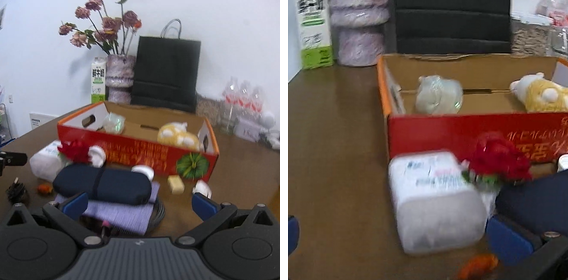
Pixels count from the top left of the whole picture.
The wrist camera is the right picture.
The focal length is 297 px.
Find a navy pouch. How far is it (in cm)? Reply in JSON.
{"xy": [566, 198], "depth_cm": 19.6}
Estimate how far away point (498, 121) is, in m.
0.265
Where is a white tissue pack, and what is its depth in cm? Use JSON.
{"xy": [432, 199], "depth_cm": 21.1}
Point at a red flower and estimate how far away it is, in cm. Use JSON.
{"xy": [499, 158], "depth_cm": 21.7}
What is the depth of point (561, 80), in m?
0.456
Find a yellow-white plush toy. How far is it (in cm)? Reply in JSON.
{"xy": [549, 94], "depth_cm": 35.7}
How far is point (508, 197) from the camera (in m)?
0.214
